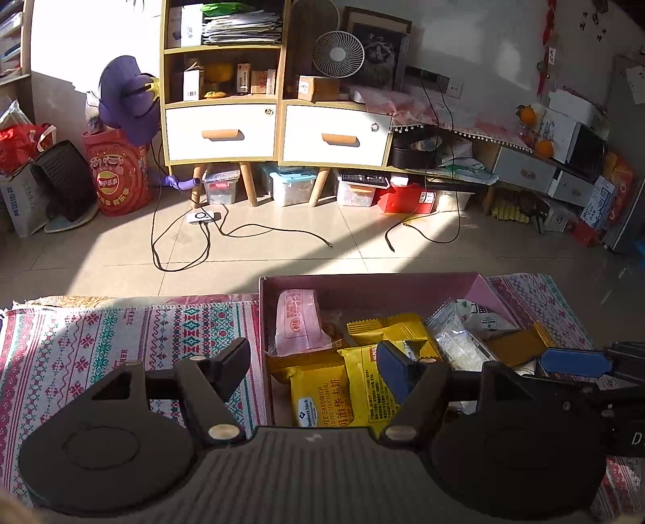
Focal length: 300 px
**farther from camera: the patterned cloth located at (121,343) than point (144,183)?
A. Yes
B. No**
B

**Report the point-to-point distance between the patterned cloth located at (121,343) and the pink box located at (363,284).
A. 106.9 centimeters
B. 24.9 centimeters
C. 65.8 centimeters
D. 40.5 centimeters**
B

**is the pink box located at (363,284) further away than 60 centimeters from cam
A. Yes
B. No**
B

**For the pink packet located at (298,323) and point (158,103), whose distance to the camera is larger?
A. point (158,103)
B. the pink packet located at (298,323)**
A

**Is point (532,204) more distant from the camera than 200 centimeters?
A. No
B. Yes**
A

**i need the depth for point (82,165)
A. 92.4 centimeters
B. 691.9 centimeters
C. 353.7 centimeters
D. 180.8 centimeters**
A

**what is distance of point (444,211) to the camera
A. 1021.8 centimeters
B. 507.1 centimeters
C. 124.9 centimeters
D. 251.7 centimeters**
C

